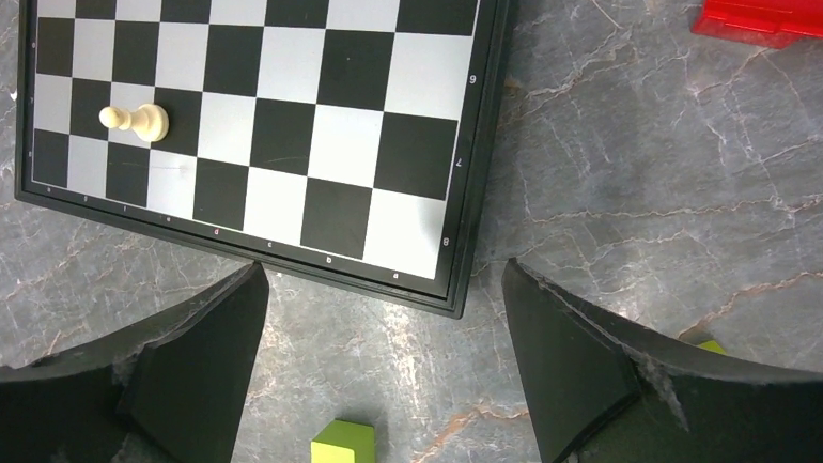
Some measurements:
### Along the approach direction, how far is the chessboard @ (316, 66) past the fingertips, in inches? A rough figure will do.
5 inches.

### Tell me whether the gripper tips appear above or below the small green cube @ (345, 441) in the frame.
Above.

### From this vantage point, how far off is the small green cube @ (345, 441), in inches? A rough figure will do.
9 inches.

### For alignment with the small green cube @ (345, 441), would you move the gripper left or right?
Left.

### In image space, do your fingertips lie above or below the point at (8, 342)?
Above.

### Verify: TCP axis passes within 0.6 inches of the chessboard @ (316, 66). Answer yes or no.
No.

